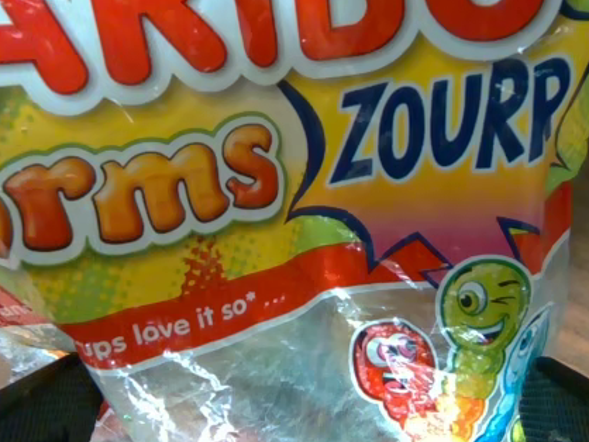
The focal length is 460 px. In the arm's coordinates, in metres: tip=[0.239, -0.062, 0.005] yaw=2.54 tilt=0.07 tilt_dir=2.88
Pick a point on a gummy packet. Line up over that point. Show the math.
Gummy packet: at (226, 162)
Going straight down, the gripper lands at: (301, 380)
Offset right in the image: about -0.011 m
Offset up in the image: about 0.051 m
Image right, in the arm's axes = (cos(yaw), sin(yaw)) = (cos(2.54), sin(2.54)) = (-0.824, 0.566)
Image up, in the arm's axes = (-sin(yaw), cos(yaw)) = (-0.566, -0.824)
Move = offset right * image right + offset up * image up = -0.011 * (-0.824, 0.566) + 0.051 * (-0.566, -0.824) = (-0.020, -0.048) m
New position = tip + move = (0.239, -0.062) + (-0.020, -0.048) = (0.219, -0.110) m
Distance to move = sqrt((-0.020)^2 + (-0.048)^2) = 0.052 m
Lined up already (within 0.02 m)? 0.052 >= 0.02, so no
